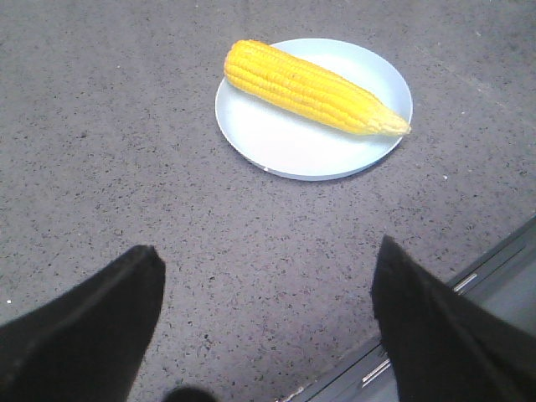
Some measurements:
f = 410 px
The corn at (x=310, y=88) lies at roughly thirty-six centimetres from the camera.
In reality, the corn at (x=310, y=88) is five centimetres wide.
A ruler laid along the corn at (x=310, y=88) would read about eighteen centimetres.
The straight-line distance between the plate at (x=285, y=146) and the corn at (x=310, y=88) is six centimetres.
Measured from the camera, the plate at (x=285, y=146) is thirty-seven centimetres away.
